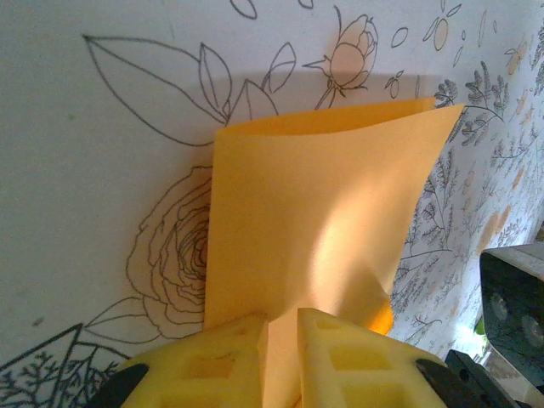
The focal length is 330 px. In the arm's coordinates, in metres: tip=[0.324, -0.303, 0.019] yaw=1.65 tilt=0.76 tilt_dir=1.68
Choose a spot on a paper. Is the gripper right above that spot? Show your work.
Paper: at (314, 212)
Where the gripper would land: (277, 322)
Offset right in the image: about 0.012 m
Offset up in the image: about 0.032 m
Image right, in the arm's axes = (cos(yaw), sin(yaw)) = (cos(1.65), sin(1.65)) = (-0.079, 0.997)
Image up, in the arm's axes = (-sin(yaw), cos(yaw)) = (-0.997, -0.079)
Move = offset right * image right + offset up * image up = 0.012 * (-0.079, 0.997) + 0.032 * (-0.997, -0.079) = (-0.033, 0.009) m
Goal = tip + move = (0.324, -0.303) + (-0.033, 0.009) = (0.291, -0.294) m
Length of the move = sqrt((-0.033)^2 + 0.009^2) = 0.034 m
Lined up (within 0.02 m)? 0.034 >= 0.02, so no
